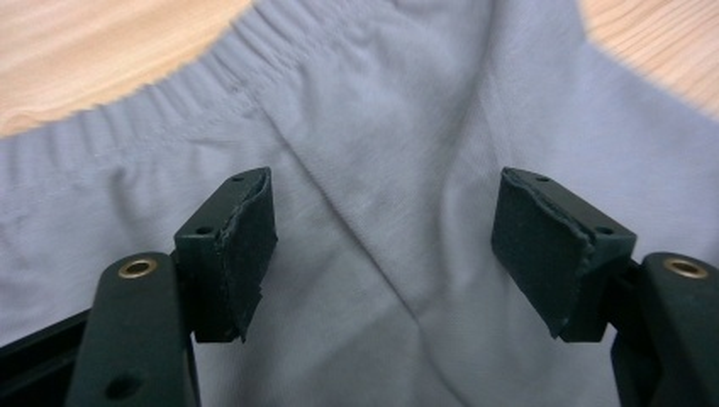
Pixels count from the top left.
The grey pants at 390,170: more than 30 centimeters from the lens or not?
no
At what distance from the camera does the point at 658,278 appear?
6.3 centimeters
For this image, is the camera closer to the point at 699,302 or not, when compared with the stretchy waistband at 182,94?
yes
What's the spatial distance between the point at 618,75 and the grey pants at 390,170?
9.7 centimeters
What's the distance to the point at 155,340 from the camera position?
5.4 centimeters
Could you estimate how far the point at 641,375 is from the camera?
6.3 centimeters
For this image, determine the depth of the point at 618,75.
13.6 centimeters
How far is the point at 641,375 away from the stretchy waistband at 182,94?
16.5 centimeters
